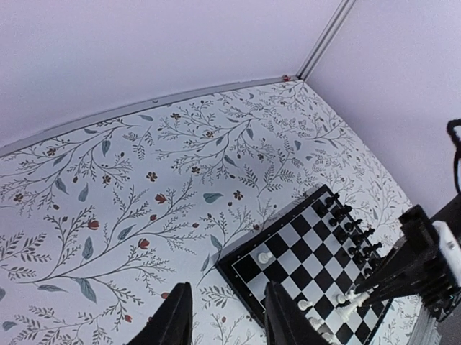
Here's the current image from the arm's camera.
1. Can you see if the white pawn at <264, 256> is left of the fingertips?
nope
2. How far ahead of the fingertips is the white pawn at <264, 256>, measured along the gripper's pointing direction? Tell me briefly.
That'd be 183 millimeters.
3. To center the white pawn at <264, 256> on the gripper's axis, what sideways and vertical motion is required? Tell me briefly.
Move the gripper 50 millimeters right and 167 millimeters down.
